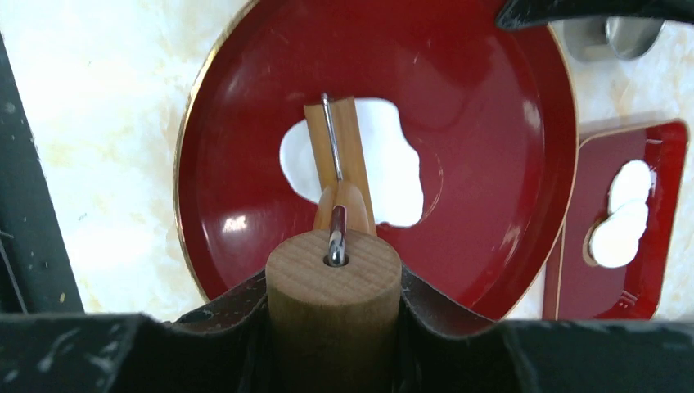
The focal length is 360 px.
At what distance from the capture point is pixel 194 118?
0.185 m

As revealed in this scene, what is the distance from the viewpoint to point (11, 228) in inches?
7.63

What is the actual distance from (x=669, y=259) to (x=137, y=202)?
0.572 m

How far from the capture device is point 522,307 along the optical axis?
350 millimetres

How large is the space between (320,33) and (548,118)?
19.6 cm

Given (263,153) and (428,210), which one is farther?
(428,210)

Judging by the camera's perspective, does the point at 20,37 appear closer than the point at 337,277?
No

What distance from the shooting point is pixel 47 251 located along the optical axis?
202 millimetres

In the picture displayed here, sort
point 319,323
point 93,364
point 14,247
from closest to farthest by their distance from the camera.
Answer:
point 93,364
point 319,323
point 14,247

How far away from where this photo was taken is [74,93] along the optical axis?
0.181 metres

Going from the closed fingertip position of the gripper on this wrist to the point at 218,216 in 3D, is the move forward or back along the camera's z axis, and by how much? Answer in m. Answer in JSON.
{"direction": "forward", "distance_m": 0.069}

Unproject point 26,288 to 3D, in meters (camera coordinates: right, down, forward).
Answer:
(-0.188, 0.053, 0.205)

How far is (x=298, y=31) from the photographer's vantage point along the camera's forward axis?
0.210 meters

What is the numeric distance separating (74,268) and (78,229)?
0.075 ft

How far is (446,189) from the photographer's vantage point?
0.277m

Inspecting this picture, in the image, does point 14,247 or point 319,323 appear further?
point 14,247

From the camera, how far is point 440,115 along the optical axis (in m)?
0.259

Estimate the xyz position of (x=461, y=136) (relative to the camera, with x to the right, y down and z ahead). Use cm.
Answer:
(8.7, -4.8, 27.0)

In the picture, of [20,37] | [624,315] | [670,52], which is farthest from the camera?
[624,315]

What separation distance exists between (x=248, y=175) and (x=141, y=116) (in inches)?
2.60

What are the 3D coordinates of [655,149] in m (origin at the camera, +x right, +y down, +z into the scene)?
(0.321, -0.052, 0.364)

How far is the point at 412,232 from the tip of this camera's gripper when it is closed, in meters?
0.137

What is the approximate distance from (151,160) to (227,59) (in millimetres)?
72

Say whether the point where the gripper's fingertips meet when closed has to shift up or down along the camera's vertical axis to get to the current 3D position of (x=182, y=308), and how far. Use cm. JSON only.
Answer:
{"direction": "down", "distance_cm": 5.0}

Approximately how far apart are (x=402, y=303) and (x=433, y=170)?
196 millimetres

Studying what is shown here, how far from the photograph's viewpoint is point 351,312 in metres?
0.074

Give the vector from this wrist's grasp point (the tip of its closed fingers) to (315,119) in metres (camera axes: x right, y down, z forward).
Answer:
(-0.015, -0.068, 0.061)
